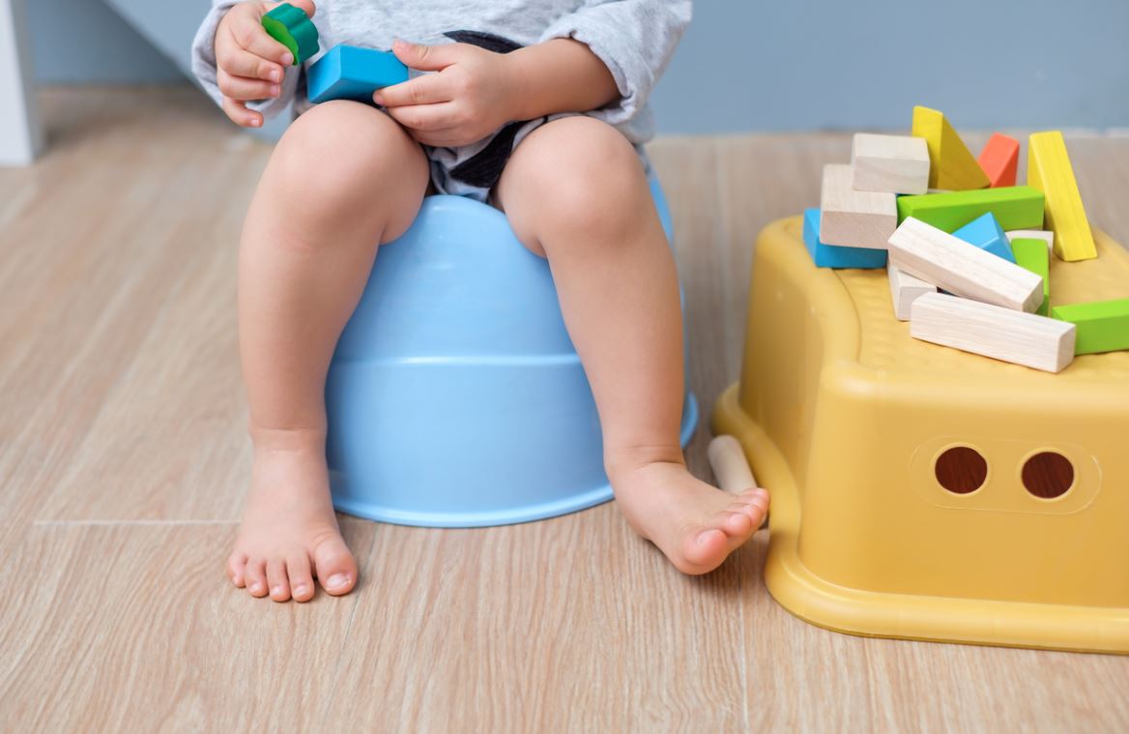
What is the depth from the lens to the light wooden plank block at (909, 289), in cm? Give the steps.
Opposite edges: (897, 268), (898, 320)
Physical span parallel to the image plane ~ 3.6 cm
Apparent span = sqrt((898 - 897)**2 + (320 - 268)**2) = 52 px
Focal length ~ 1200 px
Depth = focal length * physical span / apparent span = 1200 * 3.6 / 52 = 83.1 cm
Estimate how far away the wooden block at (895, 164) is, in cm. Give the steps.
Opposite edges: (851, 163), (930, 163)
Physical span parallel to the image plane ~ 6.0 cm
Apparent span = 930 - 851 = 79 px
Depth = focal length * physical span / apparent span = 1200 * 6.0 / 79 = 91.1 cm
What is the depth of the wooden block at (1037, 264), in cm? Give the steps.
Opposite edges: (1027, 237), (1047, 315)
Physical span parallel to the image plane ~ 5.7 cm
Apparent span = sqrt((1047 - 1027)**2 + (315 - 237)**2) = 81 px
Depth = focal length * physical span / apparent span = 1200 * 5.7 / 81 = 84.4 cm
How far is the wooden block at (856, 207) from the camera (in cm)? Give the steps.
Opposite edges: (848, 164), (848, 247)
Physical span parallel to the image plane ~ 6.1 cm
Apparent span = 247 - 164 = 83 px
Depth = focal length * physical span / apparent span = 1200 * 6.1 / 83 = 88.2 cm
